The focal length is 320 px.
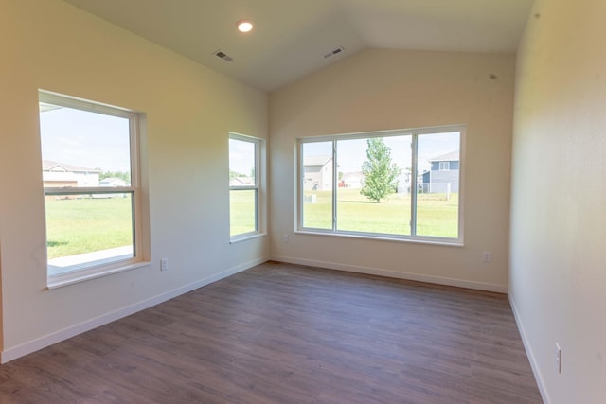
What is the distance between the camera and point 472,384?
2123mm

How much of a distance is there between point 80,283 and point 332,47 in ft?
12.8

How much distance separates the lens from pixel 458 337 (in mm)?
2775

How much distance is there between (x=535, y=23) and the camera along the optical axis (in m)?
2.60

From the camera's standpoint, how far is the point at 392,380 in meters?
2.17

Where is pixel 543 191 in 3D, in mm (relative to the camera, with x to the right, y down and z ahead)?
(1619, -70, 2170)

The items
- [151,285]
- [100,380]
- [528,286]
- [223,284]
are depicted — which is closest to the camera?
[100,380]

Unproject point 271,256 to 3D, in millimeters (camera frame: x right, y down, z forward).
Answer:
(-543, 940, 5527)

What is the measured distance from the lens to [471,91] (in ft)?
12.9

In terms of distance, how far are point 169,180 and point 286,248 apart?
7.74 ft

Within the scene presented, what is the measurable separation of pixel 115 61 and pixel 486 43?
12.5ft

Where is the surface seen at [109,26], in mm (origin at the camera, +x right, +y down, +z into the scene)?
(-1789, -1627, 2984)

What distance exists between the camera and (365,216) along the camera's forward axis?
16.0 feet

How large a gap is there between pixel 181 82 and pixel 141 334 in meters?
2.71

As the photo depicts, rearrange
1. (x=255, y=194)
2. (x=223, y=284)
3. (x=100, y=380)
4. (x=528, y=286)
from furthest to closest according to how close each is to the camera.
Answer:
1. (x=255, y=194)
2. (x=223, y=284)
3. (x=528, y=286)
4. (x=100, y=380)

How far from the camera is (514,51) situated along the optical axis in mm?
3617

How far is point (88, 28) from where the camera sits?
2832 mm

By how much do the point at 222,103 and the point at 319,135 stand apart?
1518mm

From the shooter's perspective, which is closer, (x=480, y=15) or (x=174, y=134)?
(x=480, y=15)

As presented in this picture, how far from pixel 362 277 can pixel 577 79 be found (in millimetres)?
3421

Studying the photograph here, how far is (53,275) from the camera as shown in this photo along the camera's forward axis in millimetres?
2768

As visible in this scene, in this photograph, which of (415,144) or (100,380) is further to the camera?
(415,144)

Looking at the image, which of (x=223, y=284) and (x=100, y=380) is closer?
(x=100, y=380)
